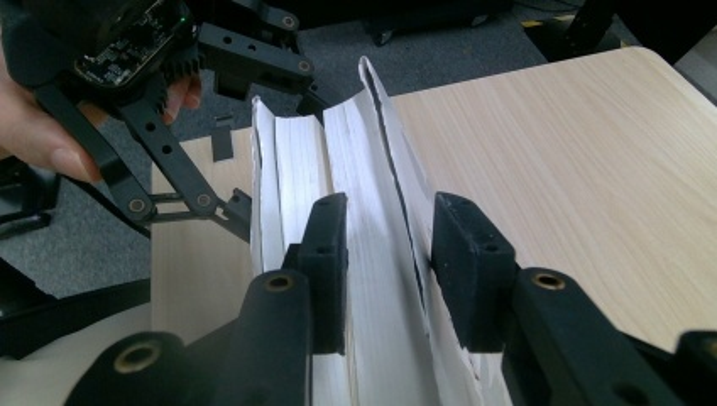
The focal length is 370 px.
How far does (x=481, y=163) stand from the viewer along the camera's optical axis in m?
0.364

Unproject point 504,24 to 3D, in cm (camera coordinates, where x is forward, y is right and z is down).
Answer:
(150.6, 60.5, -73.3)

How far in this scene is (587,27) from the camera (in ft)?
4.215

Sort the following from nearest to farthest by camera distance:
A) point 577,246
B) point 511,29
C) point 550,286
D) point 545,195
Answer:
1. point 550,286
2. point 577,246
3. point 545,195
4. point 511,29

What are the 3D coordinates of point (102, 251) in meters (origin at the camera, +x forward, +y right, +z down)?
(1.041, -0.729, 0.139)

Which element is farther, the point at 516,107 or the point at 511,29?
the point at 511,29

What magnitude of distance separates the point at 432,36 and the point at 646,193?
1.305 m

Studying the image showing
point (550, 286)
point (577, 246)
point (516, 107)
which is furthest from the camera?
point (516, 107)

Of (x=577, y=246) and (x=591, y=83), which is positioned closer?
(x=577, y=246)

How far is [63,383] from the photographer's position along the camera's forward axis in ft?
1.066

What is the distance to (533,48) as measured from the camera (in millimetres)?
1429

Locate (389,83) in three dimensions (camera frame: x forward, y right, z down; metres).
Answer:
(1.334, 0.116, -0.431)

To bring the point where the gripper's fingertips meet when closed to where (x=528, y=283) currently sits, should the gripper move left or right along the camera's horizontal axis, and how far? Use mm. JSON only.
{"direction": "right", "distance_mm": 23}

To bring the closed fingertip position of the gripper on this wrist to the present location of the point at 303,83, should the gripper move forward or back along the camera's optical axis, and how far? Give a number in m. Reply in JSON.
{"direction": "forward", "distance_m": 0.056}

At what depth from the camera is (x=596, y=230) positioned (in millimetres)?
324

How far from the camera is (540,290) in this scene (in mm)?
65

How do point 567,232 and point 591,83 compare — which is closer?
point 567,232

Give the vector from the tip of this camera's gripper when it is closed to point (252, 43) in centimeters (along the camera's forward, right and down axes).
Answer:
(4.8, -5.5, -7.6)

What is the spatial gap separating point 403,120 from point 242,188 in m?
0.180

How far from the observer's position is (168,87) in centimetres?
16.6

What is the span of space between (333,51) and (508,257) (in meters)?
1.491

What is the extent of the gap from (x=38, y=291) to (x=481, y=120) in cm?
58.1

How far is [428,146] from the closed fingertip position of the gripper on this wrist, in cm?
27.8

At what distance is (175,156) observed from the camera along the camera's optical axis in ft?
0.466

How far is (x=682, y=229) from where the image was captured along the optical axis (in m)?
0.324

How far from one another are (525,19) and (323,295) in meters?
1.785

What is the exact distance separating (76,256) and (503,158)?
1.170m
